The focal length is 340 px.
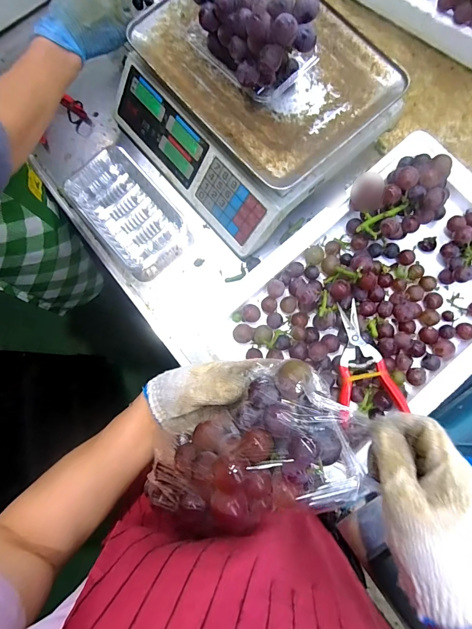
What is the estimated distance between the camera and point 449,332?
488mm

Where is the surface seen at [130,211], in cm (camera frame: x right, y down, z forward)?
(-16.6, -16.2, 54.1)

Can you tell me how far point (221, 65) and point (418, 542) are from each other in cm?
55.8

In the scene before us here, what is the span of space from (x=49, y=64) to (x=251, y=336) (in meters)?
0.446

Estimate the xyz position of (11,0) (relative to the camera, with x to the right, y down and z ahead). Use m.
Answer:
(-0.412, -0.577, 0.630)

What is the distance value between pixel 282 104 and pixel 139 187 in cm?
24.8

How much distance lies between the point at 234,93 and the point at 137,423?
44.2 centimetres

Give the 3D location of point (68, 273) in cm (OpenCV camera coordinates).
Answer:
(-32.4, -7.9, 66.5)

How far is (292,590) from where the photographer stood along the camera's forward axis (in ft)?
0.794

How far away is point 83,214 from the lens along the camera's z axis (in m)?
0.542

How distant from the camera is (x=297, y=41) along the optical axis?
0.379 metres

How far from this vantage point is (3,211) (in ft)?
1.547

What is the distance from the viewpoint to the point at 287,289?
1.661 ft

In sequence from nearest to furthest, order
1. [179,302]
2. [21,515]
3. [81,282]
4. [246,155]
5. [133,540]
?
1. [133,540]
2. [21,515]
3. [246,155]
4. [179,302]
5. [81,282]

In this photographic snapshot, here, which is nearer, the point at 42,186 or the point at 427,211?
the point at 427,211

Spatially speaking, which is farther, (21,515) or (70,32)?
(70,32)

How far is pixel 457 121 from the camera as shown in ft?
1.875

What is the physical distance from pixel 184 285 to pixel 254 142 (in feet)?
0.739

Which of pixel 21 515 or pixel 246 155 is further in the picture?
pixel 246 155

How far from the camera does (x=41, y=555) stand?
0.989ft

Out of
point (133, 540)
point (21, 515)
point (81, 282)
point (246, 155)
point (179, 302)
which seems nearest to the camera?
point (133, 540)

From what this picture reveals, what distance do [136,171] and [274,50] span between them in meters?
0.258

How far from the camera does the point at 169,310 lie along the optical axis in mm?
528
